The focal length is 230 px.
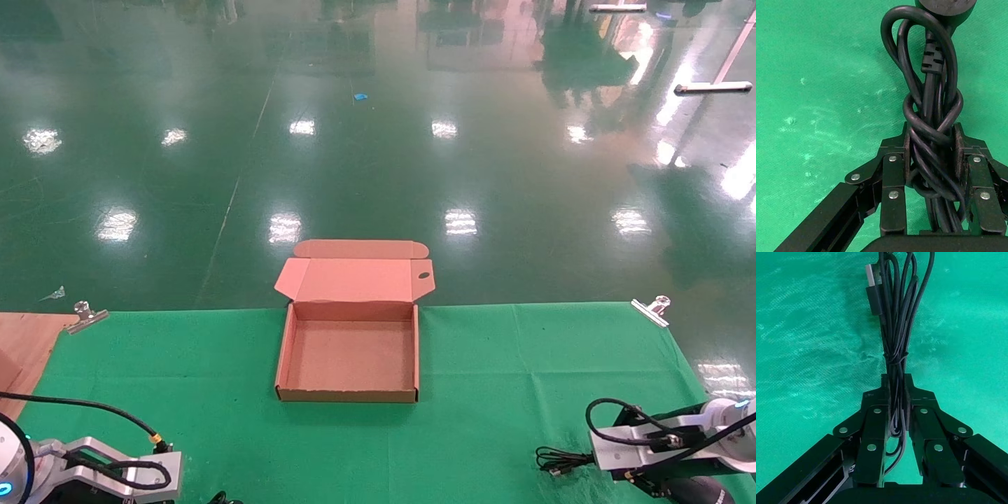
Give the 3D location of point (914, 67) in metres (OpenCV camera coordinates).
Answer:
(0.021, -0.037, 0.145)

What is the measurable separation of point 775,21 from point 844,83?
0.05 metres

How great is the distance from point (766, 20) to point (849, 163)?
97 millimetres

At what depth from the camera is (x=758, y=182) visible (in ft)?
0.55

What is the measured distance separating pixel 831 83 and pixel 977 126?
9.8cm

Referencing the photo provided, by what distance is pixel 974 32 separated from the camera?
133 mm

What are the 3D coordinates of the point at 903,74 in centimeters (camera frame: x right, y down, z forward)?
(1.3, -3.0, 13.1)

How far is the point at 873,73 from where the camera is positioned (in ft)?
0.47

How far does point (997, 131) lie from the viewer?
14.6cm

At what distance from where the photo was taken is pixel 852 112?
0.493 feet

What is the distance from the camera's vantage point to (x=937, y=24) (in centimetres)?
11.0

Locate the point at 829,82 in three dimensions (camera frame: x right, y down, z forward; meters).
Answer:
(-0.031, -0.027, 0.146)

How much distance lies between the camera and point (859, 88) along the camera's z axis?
147 mm

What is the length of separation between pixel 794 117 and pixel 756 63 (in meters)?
0.04

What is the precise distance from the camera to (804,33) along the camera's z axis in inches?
5.56

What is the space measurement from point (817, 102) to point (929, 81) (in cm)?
7.1

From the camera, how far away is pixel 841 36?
0.459ft

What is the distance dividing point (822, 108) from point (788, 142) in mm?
32
